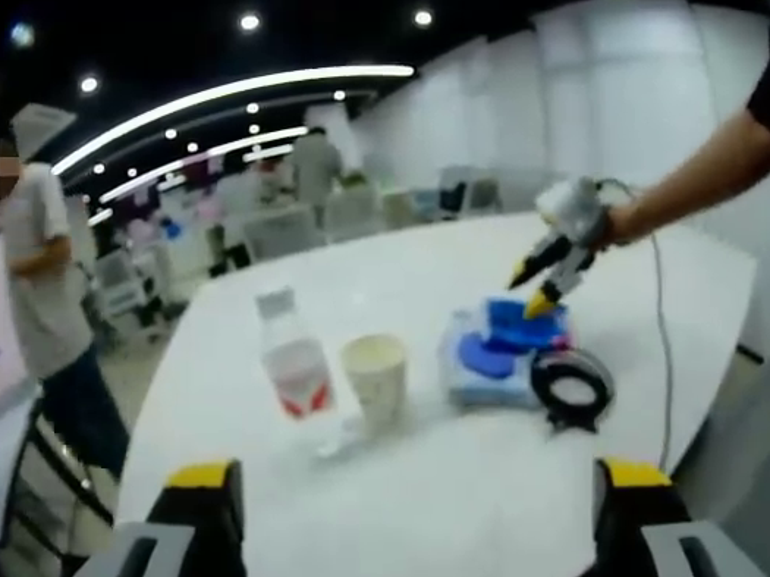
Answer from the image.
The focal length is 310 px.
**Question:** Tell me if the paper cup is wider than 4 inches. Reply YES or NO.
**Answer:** NO

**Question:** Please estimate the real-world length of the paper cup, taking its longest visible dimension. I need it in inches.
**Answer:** 3.8

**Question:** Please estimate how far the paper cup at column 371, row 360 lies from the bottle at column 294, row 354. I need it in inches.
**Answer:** 3.4

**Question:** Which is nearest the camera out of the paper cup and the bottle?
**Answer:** bottle

